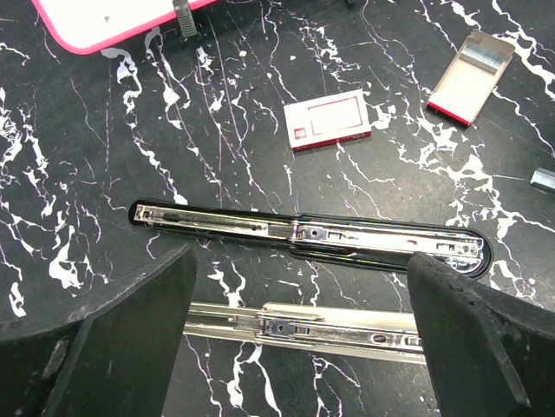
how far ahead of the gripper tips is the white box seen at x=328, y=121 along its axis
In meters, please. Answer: 0.179 m forward.
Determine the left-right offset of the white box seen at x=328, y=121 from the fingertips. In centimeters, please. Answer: My estimate is 2.2 cm to the right.
